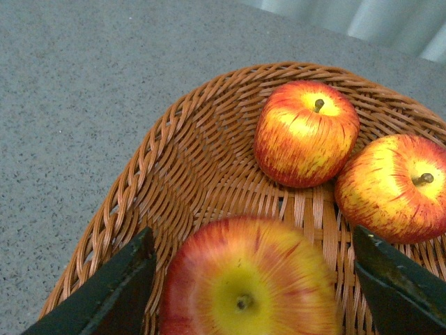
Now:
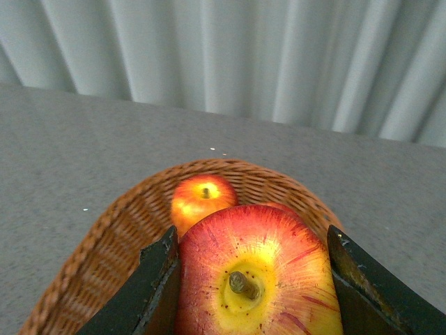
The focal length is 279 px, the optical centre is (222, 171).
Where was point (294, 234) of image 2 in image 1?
moved
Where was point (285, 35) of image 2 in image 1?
out of view
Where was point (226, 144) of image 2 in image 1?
[291, 53]
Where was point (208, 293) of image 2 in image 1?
moved
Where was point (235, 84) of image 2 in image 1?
out of view
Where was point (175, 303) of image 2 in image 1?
on the gripper
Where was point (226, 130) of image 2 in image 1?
[289, 37]
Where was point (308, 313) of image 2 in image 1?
moved
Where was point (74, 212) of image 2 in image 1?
[100, 116]
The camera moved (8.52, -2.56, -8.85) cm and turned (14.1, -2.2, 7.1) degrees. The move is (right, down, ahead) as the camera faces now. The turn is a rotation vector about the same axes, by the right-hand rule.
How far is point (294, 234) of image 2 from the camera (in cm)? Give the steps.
In image 1: it moved, so can't triangulate
Depth by eye ~ 9.0 cm
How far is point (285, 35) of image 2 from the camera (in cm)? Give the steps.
In image 1: out of view, so can't triangulate
Depth by eye ~ 43.0 cm
